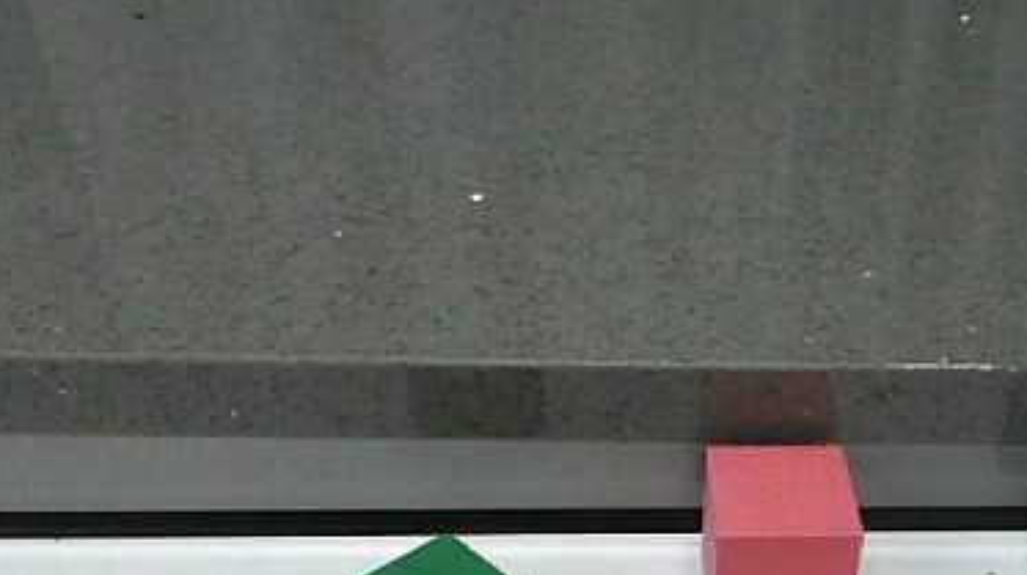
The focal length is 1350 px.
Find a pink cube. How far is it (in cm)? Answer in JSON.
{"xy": [783, 540], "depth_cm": 53.8}
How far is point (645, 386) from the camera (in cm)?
57.6
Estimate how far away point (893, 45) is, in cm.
87.0
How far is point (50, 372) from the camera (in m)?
0.559
